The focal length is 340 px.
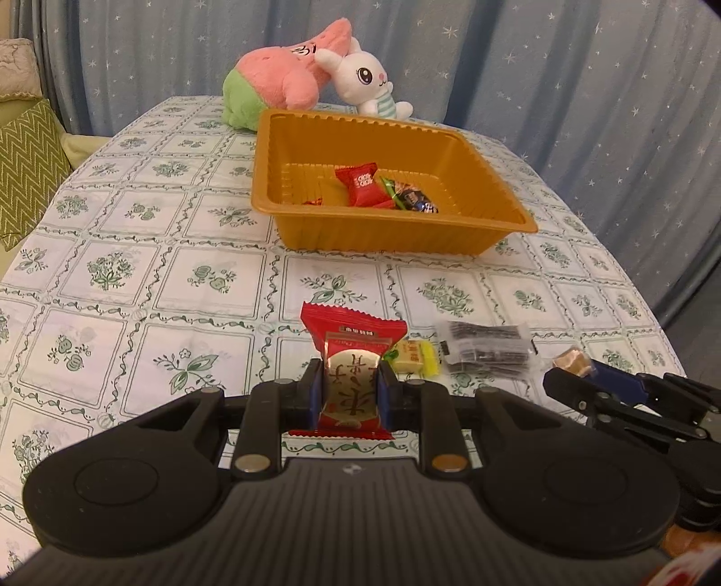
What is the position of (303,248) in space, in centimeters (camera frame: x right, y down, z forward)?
(-4.3, -3.3, 30.0)

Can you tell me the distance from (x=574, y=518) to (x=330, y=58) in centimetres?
55.1

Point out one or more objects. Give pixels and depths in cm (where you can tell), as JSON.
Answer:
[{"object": "dark wrapped candy", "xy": [415, 199], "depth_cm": 34.2}, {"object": "orange tray", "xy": [397, 226], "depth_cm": 27.9}, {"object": "white rabbit plush", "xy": [365, 81], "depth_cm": 45.2}, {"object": "pink plush", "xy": [284, 77], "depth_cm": 40.2}, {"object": "green zigzag cushion", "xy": [27, 158]}, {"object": "red snack packet", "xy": [352, 334], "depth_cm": 14.7}]

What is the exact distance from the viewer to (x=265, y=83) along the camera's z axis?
400 millimetres

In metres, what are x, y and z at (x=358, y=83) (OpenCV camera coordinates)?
(0.011, -0.309, 0.448)

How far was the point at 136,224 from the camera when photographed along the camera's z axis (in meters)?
0.285

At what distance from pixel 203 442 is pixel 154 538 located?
3.6cm

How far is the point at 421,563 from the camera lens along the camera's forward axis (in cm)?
3.6

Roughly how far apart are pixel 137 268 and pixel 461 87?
2.646 feet

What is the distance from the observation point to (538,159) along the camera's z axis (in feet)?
2.629

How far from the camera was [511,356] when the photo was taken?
0.233m

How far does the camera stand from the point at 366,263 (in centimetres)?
30.7

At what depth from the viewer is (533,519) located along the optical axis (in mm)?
40

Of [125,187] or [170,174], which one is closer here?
[125,187]

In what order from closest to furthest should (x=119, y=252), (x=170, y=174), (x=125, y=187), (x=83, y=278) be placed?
1. (x=83, y=278)
2. (x=119, y=252)
3. (x=125, y=187)
4. (x=170, y=174)

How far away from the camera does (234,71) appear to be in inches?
16.38

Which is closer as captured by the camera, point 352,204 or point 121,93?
point 352,204

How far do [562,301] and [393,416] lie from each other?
32.5cm
